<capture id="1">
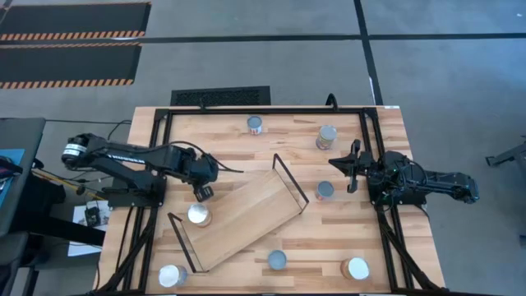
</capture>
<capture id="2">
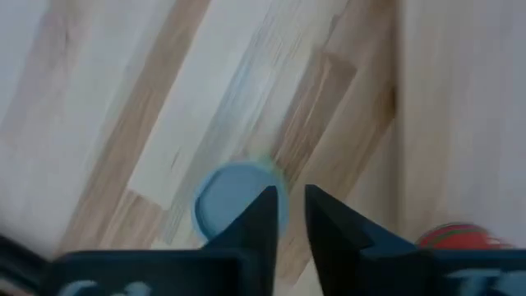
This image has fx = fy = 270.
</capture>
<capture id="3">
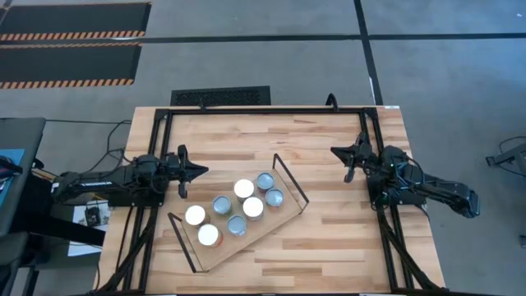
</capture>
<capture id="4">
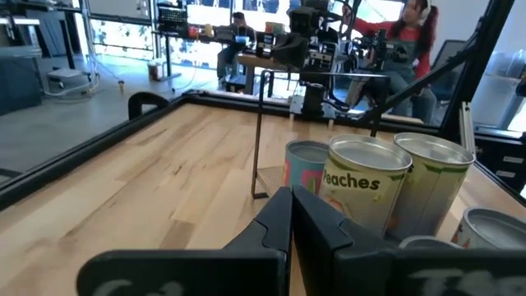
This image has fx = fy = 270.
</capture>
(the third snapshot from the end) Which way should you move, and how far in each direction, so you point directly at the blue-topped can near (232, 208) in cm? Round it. 3 to the left, 5 down
